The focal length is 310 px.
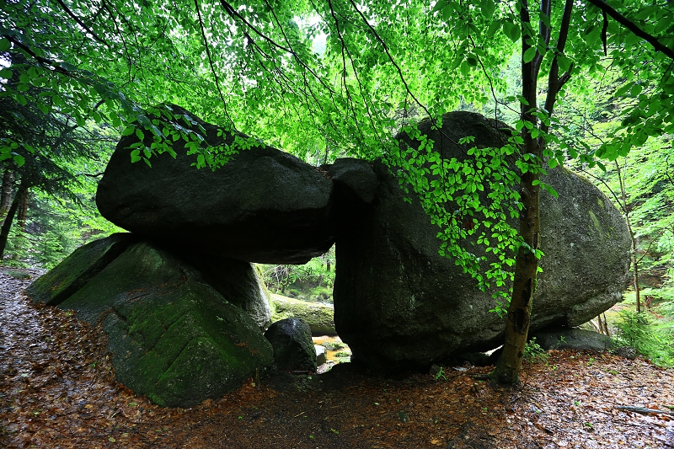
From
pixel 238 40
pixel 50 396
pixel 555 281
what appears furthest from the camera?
pixel 555 281

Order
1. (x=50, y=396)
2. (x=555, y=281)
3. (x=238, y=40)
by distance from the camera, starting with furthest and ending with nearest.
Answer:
(x=555, y=281) > (x=238, y=40) > (x=50, y=396)

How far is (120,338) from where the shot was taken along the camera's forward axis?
5.38m

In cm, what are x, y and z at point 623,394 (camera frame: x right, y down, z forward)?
(426, 253, 467)

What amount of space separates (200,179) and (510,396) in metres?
6.83

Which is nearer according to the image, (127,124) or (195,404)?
(127,124)

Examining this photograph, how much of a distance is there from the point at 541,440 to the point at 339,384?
146 inches

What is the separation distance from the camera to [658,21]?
198 cm

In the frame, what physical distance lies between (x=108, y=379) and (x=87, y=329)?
1.53 metres

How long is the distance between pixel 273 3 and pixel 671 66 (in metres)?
6.39

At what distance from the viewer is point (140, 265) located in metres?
6.80

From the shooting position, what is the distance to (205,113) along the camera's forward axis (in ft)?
27.9

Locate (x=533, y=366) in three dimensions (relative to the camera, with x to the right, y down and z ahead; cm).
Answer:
(356, 258, 568)

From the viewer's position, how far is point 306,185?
6.33m

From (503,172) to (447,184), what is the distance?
772 millimetres

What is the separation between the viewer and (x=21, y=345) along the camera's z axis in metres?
5.00

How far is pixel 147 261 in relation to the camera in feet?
22.5

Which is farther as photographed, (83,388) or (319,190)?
(319,190)

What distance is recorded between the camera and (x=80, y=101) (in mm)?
2842

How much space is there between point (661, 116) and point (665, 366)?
6.16 m

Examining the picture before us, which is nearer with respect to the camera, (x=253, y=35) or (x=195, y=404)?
(x=195, y=404)

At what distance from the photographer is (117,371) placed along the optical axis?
4840 millimetres

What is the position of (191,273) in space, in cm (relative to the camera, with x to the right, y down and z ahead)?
(-320, 107, 691)
